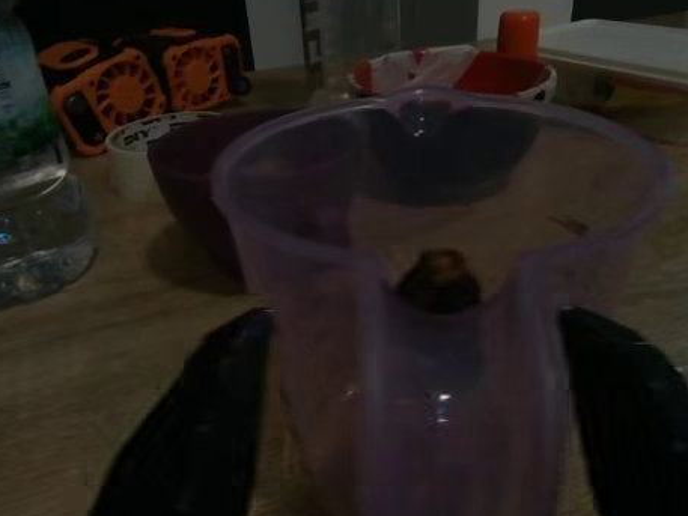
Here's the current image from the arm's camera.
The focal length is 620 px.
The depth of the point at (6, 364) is 256 millimeters.
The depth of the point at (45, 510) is 189 millimeters.
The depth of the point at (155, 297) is 295 millimeters.
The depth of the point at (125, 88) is 471 millimeters.
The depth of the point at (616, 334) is 88 millimeters.
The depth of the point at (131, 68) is 471 millimeters.
